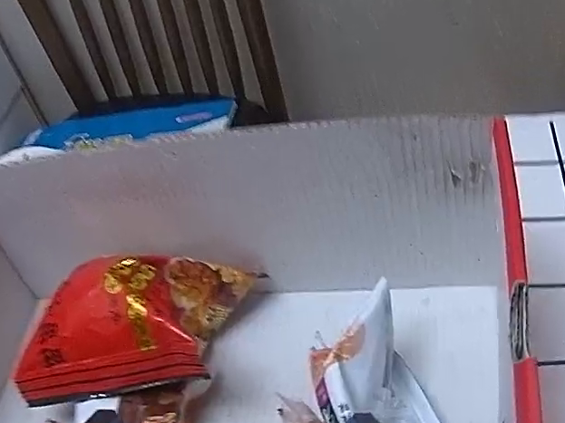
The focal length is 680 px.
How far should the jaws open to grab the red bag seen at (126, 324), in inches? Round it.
2 in
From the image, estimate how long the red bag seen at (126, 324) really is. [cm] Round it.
10 cm
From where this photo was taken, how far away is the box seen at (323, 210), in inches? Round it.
12 in
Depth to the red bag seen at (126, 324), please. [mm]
285 mm
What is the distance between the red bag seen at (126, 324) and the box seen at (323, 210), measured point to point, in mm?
102 mm
